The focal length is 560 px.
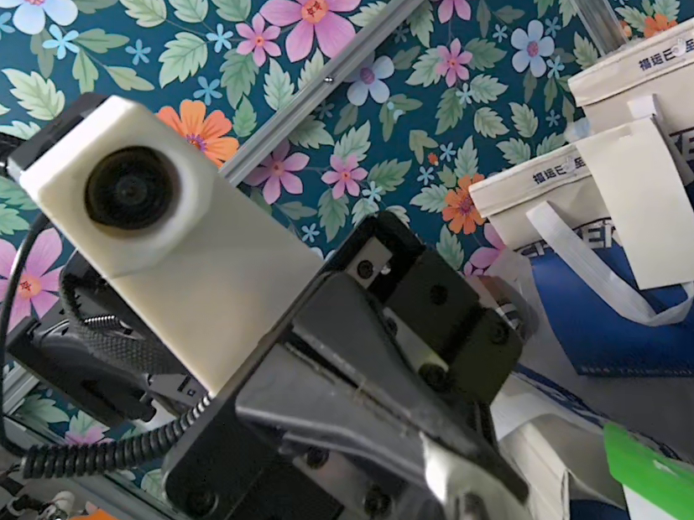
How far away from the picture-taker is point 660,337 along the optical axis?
0.518 m

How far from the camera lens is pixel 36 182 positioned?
146mm

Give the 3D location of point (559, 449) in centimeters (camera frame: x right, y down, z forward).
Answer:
(12.2, 10.0, 31.4)

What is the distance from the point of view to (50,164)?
14.7 cm

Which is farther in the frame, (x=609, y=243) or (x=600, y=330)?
(x=600, y=330)

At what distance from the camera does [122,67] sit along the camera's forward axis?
791 millimetres

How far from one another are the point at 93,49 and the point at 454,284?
730mm

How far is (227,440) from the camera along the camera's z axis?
17.1 cm

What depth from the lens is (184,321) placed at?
7.20 inches

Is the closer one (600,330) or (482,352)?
(482,352)

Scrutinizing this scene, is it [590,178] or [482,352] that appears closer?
[482,352]

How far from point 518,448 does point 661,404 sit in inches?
12.20

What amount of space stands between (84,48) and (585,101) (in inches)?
25.02

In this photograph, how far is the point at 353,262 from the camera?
0.200 m

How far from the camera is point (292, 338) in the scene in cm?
17.0

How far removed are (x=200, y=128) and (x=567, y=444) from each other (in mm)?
671

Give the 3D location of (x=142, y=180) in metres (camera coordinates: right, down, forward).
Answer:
(-0.052, -0.020, 0.157)

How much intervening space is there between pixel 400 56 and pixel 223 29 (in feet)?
0.869

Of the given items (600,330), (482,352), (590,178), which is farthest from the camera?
(600,330)

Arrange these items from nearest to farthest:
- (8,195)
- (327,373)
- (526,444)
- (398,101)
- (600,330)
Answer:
(327,373), (526,444), (600,330), (8,195), (398,101)

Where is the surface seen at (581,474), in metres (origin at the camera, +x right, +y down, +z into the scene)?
(0.134, 0.112, 0.310)

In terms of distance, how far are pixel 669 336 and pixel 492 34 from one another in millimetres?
573

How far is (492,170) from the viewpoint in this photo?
3.136 ft
